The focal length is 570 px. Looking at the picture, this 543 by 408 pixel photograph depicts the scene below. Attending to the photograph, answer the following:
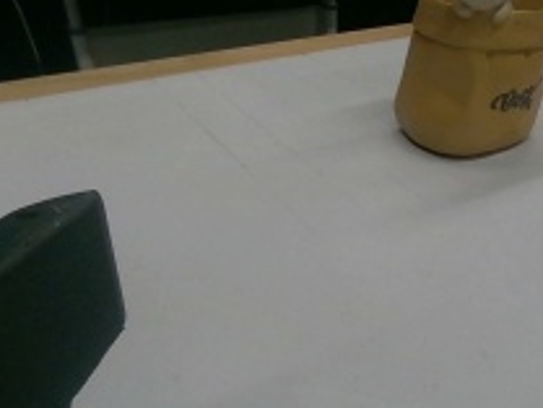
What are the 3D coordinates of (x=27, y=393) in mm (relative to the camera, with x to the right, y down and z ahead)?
(-29, 23, 71)

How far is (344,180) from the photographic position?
0.29 m

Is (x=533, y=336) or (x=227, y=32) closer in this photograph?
(x=533, y=336)

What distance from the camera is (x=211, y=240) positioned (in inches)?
9.79

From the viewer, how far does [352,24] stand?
5.949ft

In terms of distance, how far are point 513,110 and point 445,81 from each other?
0.04 meters

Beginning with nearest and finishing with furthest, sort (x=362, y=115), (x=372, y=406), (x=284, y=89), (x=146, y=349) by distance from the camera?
(x=372, y=406), (x=146, y=349), (x=362, y=115), (x=284, y=89)

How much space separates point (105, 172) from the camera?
30.4 centimetres

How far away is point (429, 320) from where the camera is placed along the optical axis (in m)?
0.20

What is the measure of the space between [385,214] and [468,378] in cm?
10.2

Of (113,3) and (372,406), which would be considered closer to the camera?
(372,406)

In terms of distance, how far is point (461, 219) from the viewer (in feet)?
0.83

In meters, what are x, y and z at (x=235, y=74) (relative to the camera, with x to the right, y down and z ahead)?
(-0.024, -0.094, 0.429)

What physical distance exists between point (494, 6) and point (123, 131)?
0.701ft

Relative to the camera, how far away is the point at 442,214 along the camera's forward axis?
0.843ft

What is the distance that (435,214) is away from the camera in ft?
0.84

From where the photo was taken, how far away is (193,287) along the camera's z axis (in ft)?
0.73

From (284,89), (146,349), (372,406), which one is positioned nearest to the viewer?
(372,406)

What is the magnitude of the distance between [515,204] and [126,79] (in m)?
0.32

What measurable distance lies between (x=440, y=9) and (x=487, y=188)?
0.301ft

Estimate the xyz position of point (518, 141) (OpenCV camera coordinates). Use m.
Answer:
(0.140, -0.036, 0.306)

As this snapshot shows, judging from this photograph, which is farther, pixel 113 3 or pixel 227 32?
pixel 227 32

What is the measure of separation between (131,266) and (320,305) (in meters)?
0.08
